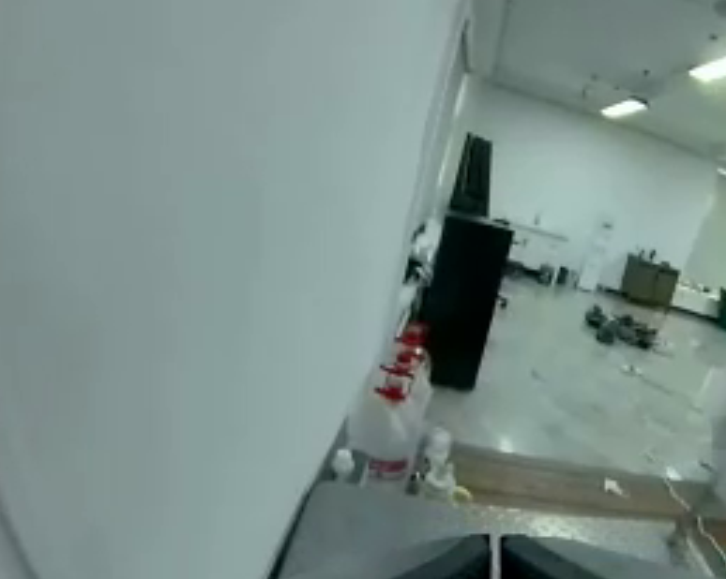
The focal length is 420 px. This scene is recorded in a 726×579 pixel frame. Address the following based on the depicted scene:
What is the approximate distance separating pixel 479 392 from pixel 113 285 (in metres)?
2.488

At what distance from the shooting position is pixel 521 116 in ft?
18.427

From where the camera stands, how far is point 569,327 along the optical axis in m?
4.151

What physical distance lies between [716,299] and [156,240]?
7715 millimetres

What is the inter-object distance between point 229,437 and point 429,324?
6.518ft

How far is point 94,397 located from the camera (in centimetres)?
32.8

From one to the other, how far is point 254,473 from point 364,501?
1.328 ft

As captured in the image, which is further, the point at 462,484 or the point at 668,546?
the point at 462,484

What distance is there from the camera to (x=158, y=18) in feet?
0.980

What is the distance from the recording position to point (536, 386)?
2.734 metres

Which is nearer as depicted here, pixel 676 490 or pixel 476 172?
pixel 676 490

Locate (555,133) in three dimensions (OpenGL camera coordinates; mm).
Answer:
(2659, 2340, -5547)

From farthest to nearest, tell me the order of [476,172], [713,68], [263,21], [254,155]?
[476,172] → [713,68] → [254,155] → [263,21]

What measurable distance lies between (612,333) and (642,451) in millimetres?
2206

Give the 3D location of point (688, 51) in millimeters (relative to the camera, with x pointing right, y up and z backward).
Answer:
(2556, 2128, -2658)

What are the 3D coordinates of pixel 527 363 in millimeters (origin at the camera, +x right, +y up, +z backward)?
(1257, -577, -3068)

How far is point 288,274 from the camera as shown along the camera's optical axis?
711 mm

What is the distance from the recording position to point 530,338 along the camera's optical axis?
3.614 metres

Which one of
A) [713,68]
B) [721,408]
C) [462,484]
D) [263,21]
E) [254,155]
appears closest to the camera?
[263,21]

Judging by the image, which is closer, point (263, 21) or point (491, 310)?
point (263, 21)

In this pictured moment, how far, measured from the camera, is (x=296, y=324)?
80.6 cm

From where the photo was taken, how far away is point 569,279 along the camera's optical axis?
19.706 feet

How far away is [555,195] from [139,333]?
20.804ft
